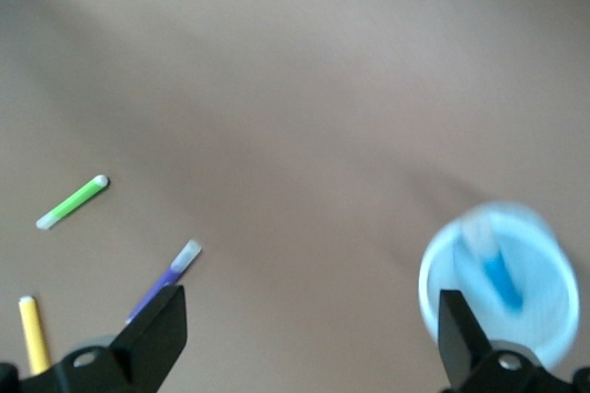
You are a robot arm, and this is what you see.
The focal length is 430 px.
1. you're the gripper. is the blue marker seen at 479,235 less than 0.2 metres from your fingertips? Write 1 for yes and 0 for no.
1
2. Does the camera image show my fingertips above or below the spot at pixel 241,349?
above
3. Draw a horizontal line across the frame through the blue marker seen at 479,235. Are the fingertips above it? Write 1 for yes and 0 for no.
0
